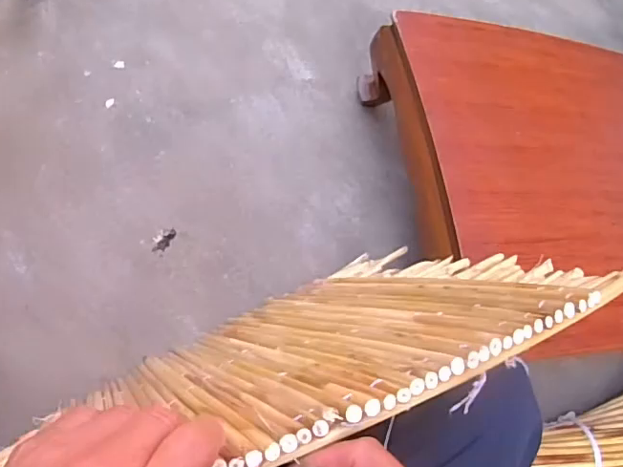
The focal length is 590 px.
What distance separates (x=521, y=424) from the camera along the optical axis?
0.368 meters

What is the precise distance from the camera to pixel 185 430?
220mm

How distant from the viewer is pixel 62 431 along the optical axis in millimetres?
212

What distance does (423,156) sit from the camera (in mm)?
722

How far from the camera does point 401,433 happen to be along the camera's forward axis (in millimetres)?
359

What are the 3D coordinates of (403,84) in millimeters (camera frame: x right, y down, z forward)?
(126, -193, 743)

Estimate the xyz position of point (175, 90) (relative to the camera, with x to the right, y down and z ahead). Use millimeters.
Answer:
(-190, -216, 843)

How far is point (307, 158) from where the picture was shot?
0.865 meters

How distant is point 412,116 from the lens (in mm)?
729

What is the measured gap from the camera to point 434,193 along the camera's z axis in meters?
0.711

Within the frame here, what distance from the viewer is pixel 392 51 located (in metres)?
0.756
